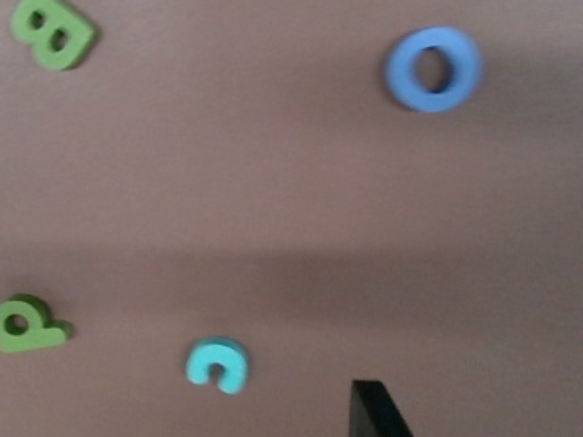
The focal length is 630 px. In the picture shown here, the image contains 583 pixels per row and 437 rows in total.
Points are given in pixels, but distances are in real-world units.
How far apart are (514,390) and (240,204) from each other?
14.6 cm

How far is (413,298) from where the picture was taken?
0.924 ft

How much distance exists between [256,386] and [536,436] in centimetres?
12.6

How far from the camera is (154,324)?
0.281m

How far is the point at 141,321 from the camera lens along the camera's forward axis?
28.0 centimetres

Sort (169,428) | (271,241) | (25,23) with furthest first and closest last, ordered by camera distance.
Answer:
(169,428) → (271,241) → (25,23)

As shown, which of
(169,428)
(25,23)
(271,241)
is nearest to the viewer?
(25,23)

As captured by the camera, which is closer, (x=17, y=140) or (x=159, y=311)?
(x=17, y=140)

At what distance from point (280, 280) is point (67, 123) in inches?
4.49

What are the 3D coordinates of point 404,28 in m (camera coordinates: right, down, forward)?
(0.044, -0.075, 0.251)

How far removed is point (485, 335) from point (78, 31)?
0.702 ft

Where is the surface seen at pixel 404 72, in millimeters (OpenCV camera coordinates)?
(43, -57, 248)

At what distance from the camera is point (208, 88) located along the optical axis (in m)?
0.254

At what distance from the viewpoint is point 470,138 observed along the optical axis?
10.40 inches

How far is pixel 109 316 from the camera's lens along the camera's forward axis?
0.279 m

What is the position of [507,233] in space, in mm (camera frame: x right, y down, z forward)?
(89, 6, 275)

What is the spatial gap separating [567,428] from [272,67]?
205mm

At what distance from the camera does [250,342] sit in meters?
0.284

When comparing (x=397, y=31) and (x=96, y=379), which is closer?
(x=397, y=31)

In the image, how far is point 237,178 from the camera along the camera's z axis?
0.264 m

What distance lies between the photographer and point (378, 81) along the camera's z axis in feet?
0.840

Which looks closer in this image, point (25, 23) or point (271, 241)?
point (25, 23)

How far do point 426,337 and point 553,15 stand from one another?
0.464 feet
